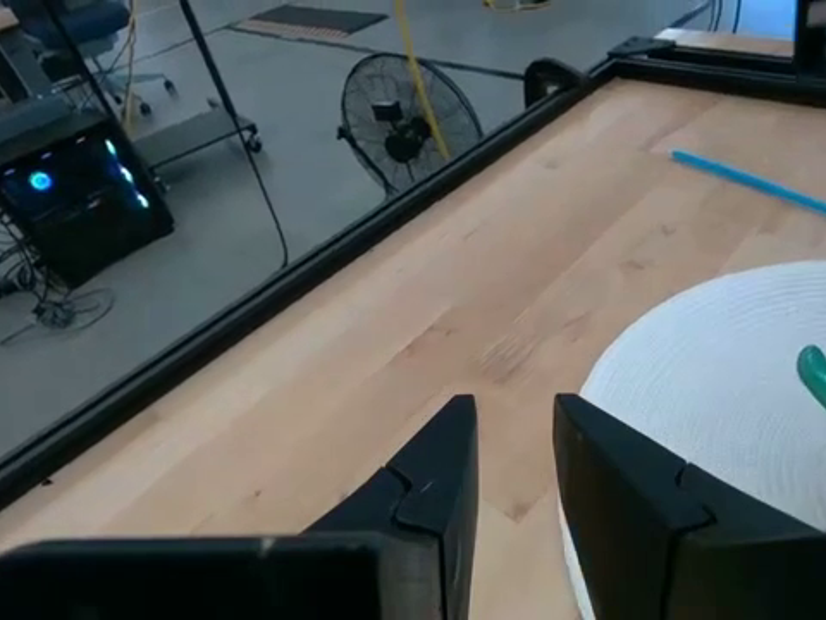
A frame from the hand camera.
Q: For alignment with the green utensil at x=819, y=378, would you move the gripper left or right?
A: right
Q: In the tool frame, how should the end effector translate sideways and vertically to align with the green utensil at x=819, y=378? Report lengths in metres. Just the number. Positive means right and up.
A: (0.125, -0.037)
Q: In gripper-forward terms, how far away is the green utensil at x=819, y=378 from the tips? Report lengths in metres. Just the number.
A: 0.091
